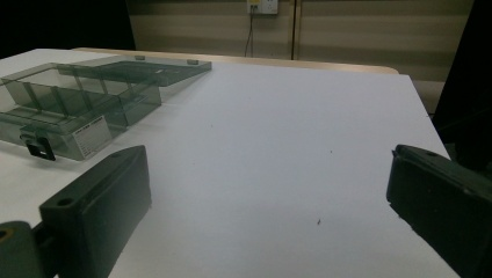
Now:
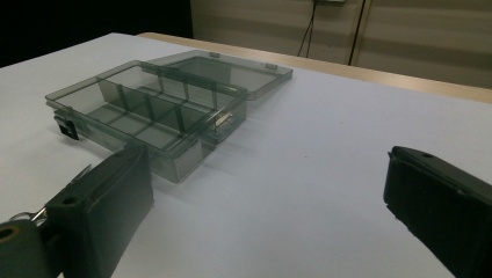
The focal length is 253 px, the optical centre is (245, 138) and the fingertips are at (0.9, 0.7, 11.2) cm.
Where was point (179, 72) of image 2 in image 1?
[94, 69]
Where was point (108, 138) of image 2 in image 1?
[6, 128]
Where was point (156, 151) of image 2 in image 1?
[50, 126]
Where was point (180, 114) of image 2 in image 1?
[89, 101]
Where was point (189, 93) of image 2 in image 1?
[108, 90]
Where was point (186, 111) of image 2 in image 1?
[94, 96]
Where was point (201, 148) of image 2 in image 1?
[107, 127]
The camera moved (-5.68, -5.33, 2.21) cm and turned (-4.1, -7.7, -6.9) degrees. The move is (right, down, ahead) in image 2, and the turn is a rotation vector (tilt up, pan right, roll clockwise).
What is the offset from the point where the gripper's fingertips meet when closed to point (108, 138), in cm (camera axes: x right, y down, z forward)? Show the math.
Same point in image 1: (6, 128)
Lens distortion: small
Without the rotation = (6, 128) rotated by (4.1, 7.7, 6.9) degrees = (65, 88)
Parallax in y = 88 - 138 = -50 px
Pixels from centre = 88 - 138 = -50 px
Depth = (focal length × move down - pixels from centre × move ahead) / parallax = (253 × (-5.33) - (-50) × 2.21) / (-50) = (-1348.49 - (-110.5)) / (-50) = -1237.99 / (-50) = 24.8 cm
Right of the camera = (x - centre x) × depth / focal length = (108 - 245) × 24.8 / 253 = -13.4 cm
Down from the camera = (y - centre y) × depth / focal length = (138 - 138) × 24.8 / 253 = 0.0 cm
Offset = (right, down, depth) - fingertips = (-13.4, 0.0, 24.8) - (0.9, 0.7, 11.2) = (-14.3, -0.7, 13.6) cm
Would closing now pinch that exact spot? no
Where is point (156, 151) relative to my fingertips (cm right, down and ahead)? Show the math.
Same point in image 1: (50, 126)
Lens distortion: small
Without the rotation = (50, 126) rotated by (4.1, 7.7, 6.9) degrees = (102, 90)
Parallax in y = 90 - 151 = -61 px
Pixels from centre = 90 - 138 = -48 px
Depth = (focal length × move down - pixels from centre × move ahead) / parallax = (253 × (-5.33) - (-48) × 2.21) / (-61) = (-1348.49 - (-106.08)) / (-61) = -1242.41 / (-61) = 20.4 cm
Right of the camera = (x - centre x) × depth / focal length = (156 - 245) × 20.4 / 253 = -7.2 cm
Down from the camera = (y - centre y) × depth / focal length = (151 - 138) × 20.4 / 253 = 1.0 cm
Offset = (right, down, depth) - fingertips = (-7.2, 1.0, 20.4) - (0.9, 0.7, 11.2) = (-8.1, 0.3, 9.2) cm
Would closing now pinch that exact spot? no
